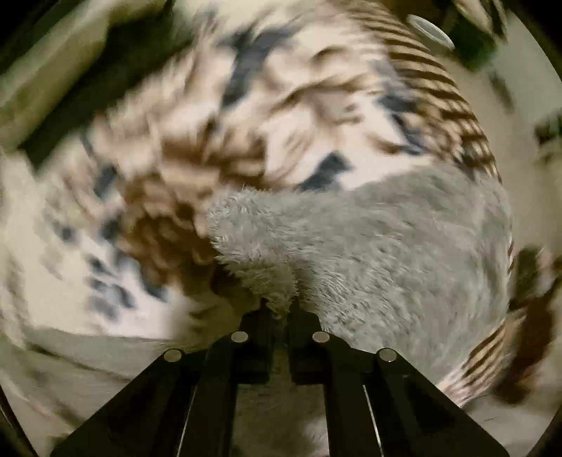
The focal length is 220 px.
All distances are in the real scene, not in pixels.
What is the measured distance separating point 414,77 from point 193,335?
20.3 cm

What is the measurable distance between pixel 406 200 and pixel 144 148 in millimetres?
147

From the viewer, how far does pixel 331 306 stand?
0.313 feet

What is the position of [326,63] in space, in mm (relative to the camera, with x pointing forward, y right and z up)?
(92, 27, 102)

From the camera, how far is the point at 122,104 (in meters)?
0.096

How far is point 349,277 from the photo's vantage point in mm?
98

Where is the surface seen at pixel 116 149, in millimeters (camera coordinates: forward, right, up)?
(94, -98, 55)

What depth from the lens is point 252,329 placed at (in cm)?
8.0

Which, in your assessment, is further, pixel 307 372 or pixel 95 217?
pixel 95 217

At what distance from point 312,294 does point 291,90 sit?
10.3 centimetres

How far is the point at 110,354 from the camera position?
0.293ft

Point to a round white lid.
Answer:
(430, 30)

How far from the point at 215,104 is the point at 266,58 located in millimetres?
44

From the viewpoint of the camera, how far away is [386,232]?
101 mm

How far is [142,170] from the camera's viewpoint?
93 millimetres

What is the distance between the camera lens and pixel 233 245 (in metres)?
0.094
